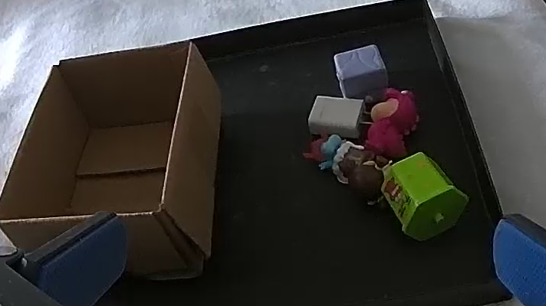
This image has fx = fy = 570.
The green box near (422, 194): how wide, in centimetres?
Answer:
Maybe 4.6 centimetres.
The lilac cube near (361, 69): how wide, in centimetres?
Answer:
Maybe 4.2 centimetres.
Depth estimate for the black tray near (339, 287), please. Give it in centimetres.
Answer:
Around 38.6 centimetres.
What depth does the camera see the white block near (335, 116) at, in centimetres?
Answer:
I'd say 48.9 centimetres.
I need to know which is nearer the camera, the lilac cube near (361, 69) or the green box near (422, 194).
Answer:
It looks like the green box is nearer.
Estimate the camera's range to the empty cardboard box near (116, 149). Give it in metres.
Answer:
The empty cardboard box near (116, 149) sits about 0.516 metres away.
